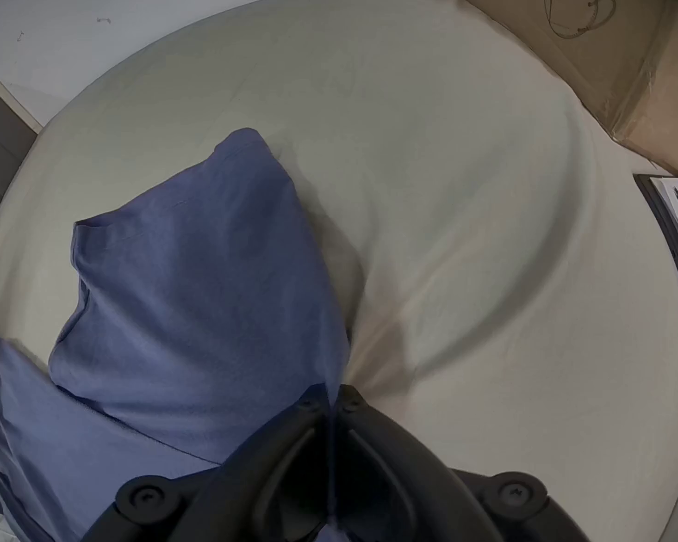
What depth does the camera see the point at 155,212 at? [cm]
Approximately 14.0 cm.
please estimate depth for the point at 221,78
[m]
Approximately 0.205 m.
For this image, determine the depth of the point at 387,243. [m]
Approximately 0.120 m.
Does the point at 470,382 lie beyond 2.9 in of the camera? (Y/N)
Y.
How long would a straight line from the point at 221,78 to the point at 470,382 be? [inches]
Approximately 12.5 in.
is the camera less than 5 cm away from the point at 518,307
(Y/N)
N.
